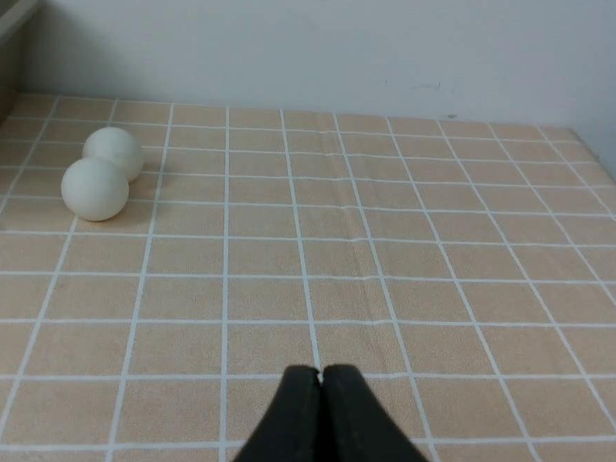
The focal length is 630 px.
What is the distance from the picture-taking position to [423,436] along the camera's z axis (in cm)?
29.5

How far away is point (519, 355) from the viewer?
13.65 inches

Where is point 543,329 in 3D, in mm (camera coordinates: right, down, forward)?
(136, 57, 367)

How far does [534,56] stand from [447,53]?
7.7 centimetres

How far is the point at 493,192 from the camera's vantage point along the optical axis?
49.0cm

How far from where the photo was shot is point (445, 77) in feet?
1.88

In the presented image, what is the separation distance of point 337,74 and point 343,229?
0.637 feet

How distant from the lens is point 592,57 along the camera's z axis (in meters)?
0.57

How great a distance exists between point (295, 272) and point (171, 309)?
0.08m

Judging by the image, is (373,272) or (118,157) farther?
(118,157)

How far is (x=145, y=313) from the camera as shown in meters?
0.34

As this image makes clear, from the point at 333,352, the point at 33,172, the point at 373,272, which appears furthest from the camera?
the point at 33,172

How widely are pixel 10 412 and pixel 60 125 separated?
0.953 ft

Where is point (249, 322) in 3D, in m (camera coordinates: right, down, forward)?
(-0.032, 0.051, 0.346)

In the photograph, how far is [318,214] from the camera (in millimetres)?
441

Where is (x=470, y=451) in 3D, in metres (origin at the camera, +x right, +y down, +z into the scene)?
(0.075, 0.102, 0.291)

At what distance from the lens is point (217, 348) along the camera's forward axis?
327 millimetres

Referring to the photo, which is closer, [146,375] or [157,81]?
[146,375]

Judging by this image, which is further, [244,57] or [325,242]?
[244,57]

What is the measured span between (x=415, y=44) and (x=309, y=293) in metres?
0.28

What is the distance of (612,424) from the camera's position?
31.3 cm

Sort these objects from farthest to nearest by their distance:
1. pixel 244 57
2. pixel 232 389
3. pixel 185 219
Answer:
pixel 244 57 → pixel 185 219 → pixel 232 389

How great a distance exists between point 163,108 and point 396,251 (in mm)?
261
